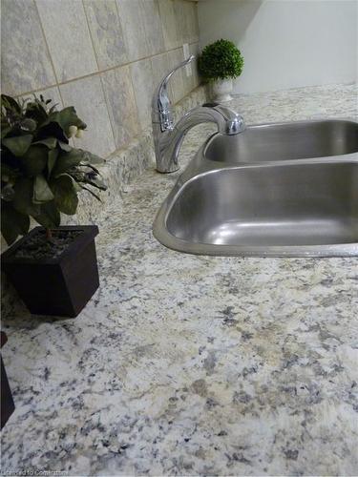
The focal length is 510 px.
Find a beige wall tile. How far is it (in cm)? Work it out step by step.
Location: (120, 104)
Opposite edges: (115, 69), (126, 144)
Span in the image = sqrt((126 - 115)^2 + (144 - 69)^2) = 76 px
Physical span ≈ 15.9 cm
Distance = focal length * physical span / span in the image = 510 * 15.9 / 76 = 106.7 cm
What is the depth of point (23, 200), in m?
0.597
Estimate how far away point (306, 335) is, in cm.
62.6
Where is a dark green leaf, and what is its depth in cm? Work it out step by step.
Location: (65, 195)
Opposite edges: (59, 176), (71, 215)
Span in the image = sqrt((71 - 59)^2 + (215 - 176)^2) = 41 px
Physical span ≈ 4.8 cm
Distance = focal length * physical span / span in the image = 510 * 4.8 / 41 = 59.7 cm
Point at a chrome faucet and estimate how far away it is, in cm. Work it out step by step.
Location: (184, 124)
Opposite edges: (153, 136), (224, 106)
Span in the image = sqrt((224 - 153)^2 + (136 - 106)^2) = 77 px
Physical span ≈ 16.2 cm
Distance = focal length * physical span / span in the image = 510 * 16.2 / 77 = 107.3 cm
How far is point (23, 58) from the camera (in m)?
0.766
